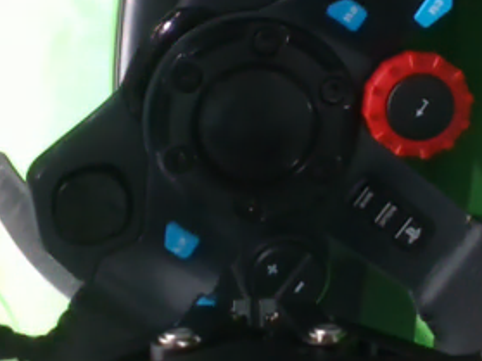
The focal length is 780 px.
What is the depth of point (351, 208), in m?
0.269
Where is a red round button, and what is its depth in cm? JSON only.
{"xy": [412, 64], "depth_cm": 25.5}
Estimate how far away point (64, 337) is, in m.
0.269
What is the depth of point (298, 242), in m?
0.270
